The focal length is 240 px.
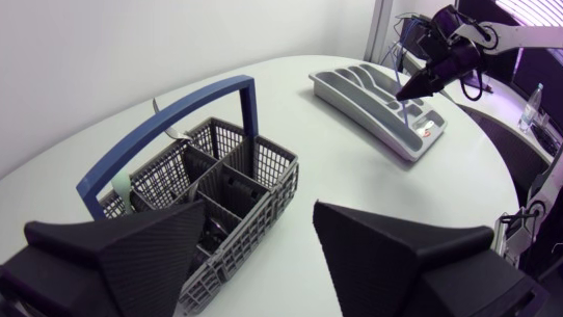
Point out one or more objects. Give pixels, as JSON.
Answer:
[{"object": "basket", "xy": [238, 172]}]

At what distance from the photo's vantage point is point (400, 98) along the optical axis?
422 millimetres

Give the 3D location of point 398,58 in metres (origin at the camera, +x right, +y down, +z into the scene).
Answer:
(0.765, -0.624, 1.283)

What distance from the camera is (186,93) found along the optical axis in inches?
23.82

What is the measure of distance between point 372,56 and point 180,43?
31.15 inches

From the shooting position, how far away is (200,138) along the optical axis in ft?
1.088

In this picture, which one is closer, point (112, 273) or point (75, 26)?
point (112, 273)

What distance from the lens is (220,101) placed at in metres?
0.585

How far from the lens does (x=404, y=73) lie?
1.298 meters

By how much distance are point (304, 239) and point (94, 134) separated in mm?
546

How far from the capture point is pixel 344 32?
1.060 metres

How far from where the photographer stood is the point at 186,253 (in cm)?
8.2

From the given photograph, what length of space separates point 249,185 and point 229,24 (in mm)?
583

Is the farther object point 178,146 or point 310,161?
point 310,161

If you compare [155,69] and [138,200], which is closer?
[138,200]

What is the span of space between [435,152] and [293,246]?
45.1cm

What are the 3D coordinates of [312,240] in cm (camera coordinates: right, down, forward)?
(4.8, 12.4, 33.9)

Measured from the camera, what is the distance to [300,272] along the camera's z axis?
0.301m
